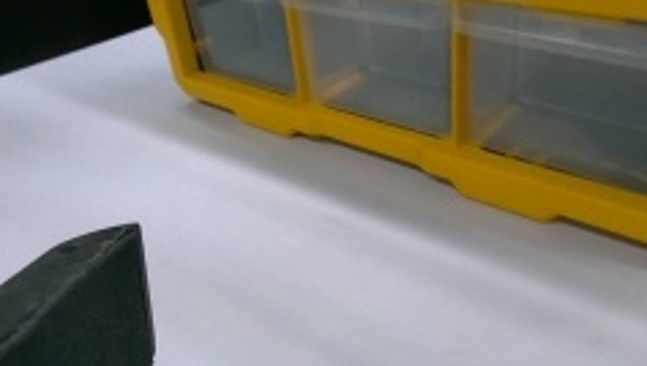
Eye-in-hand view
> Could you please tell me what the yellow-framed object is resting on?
A white surface
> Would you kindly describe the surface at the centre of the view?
A plain, smooth white surface
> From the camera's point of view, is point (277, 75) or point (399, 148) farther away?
point (277, 75)
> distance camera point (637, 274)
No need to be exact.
25 centimeters
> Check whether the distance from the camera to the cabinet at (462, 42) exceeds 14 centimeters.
yes
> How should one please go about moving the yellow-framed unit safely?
Hold its frame and keep it level
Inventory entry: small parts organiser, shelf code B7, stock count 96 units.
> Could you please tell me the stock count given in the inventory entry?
96 units
